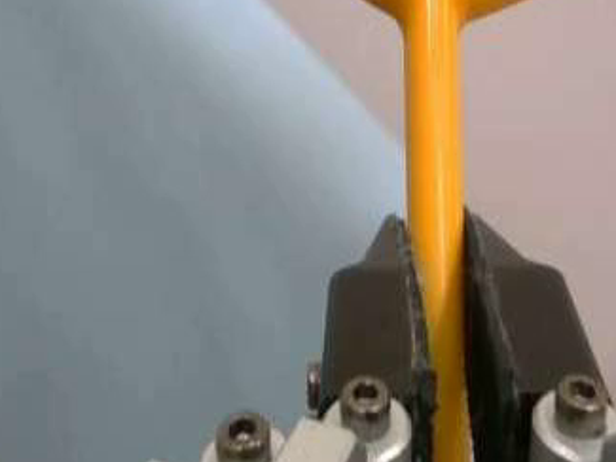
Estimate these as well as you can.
the surface at 173,415 range from camera	0.425 m
estimated depth of the surface at 141,307	0.412 m
the surface at 148,281 camera depth	0.408 m
lens-to-surface at 173,436 distance	0.430 m
distance between the surface at 19,358 and the surface at 29,385	0.015 m
the surface at 29,385 observed depth	0.432 m
